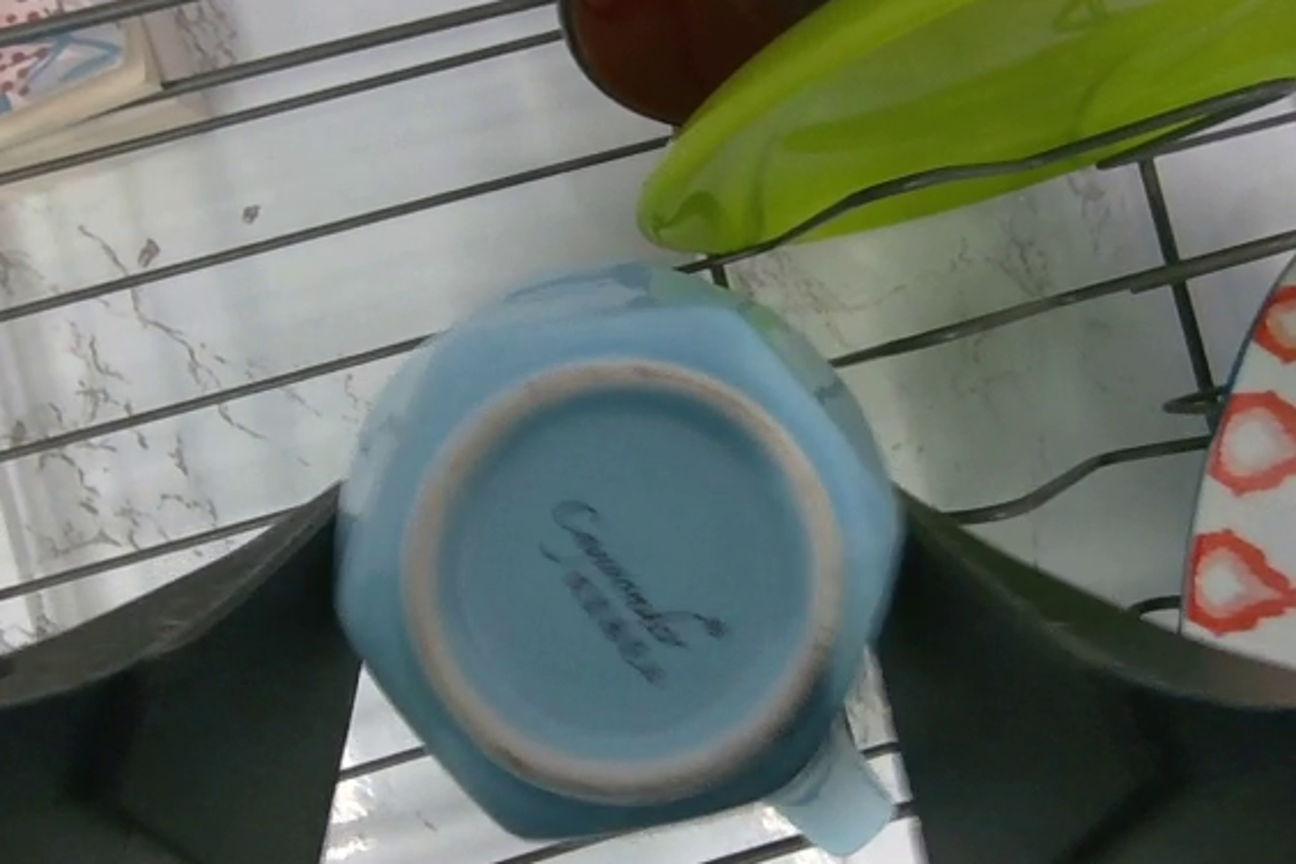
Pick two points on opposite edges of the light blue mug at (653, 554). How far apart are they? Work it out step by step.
True size ≈ 6.3 cm
Edge pixels: (342, 544), (895, 563)
Size in the image = sqrt((895 - 342)^2 + (563 - 544)^2) = 553 px
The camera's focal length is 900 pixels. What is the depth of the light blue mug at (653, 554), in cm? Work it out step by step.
Depth = focal length * true size / size in the image = 900 * 6.3 / 553 = 10.3 cm
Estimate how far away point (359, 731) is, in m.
0.223
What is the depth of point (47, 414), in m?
0.222
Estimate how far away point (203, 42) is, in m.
0.227
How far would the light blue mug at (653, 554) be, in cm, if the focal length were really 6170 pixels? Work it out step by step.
Depth = focal length * true size / size in the image = 6170 * 6.3 / 553 = 70.3 cm
